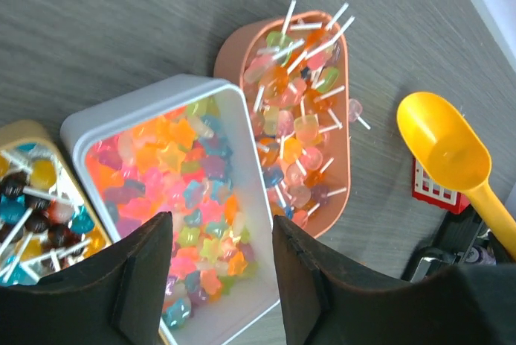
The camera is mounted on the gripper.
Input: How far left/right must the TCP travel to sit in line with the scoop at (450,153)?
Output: 25.3 cm to the right
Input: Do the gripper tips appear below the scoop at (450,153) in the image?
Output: yes
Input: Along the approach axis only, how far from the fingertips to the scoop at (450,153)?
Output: 17.0 cm
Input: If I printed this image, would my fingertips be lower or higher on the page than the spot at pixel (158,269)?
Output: higher
